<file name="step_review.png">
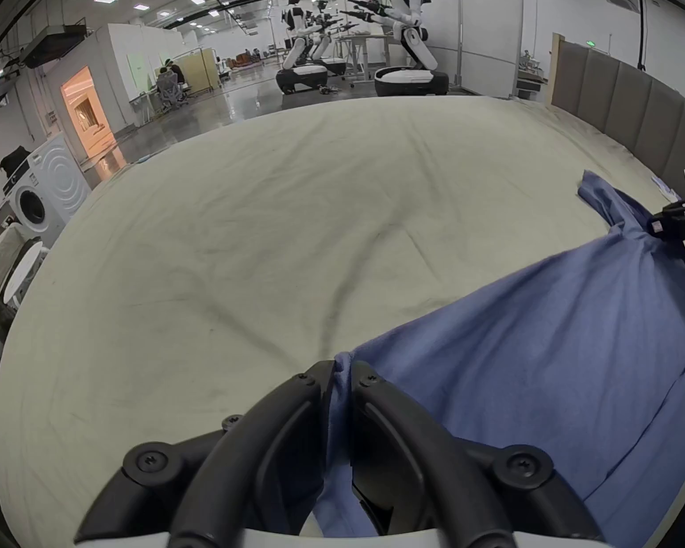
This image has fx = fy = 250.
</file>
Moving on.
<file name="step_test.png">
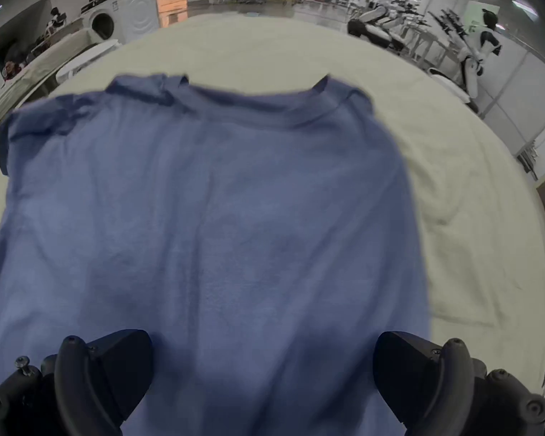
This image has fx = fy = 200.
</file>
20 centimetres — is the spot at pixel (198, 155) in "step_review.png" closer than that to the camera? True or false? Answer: false
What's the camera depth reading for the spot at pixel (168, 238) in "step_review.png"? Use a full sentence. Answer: The spot at pixel (168, 238) in "step_review.png" sits 30.0 centimetres from the camera.
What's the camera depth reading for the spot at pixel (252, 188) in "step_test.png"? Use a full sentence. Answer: The spot at pixel (252, 188) in "step_test.png" is at a depth of 12.7 centimetres.
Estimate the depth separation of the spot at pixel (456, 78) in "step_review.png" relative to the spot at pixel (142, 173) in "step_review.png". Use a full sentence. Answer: The distance from the camera to the spot at pixel (456, 78) in "step_review.png" exceeds that to the spot at pixel (142, 173) in "step_review.png" by 191.9 centimetres.
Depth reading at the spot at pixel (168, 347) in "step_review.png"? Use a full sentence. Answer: The camera sees the spot at pixel (168, 347) in "step_review.png" at a depth of 19.5 centimetres.
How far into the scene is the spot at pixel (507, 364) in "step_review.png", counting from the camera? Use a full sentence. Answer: The estimated depth of the spot at pixel (507, 364) in "step_review.png" from the camera is 15.5 centimetres.
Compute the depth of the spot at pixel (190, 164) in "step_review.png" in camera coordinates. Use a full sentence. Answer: The camera's distance to the spot at pixel (190, 164) in "step_review.png" comes out to 47.4 centimetres.
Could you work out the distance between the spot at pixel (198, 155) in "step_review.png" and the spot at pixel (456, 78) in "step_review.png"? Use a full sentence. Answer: As the crow flies, the spot at pixel (198, 155) in "step_review.png" to the spot at pixel (456, 78) in "step_review.png" is 354.6 centimetres.
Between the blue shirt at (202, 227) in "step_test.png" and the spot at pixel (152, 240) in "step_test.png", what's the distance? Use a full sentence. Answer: The estimated distance from the spot at pixel (152, 240) in "step_test.png" to the blue shirt at (202, 227) in "step_test.png" is 3.3 centimetres.
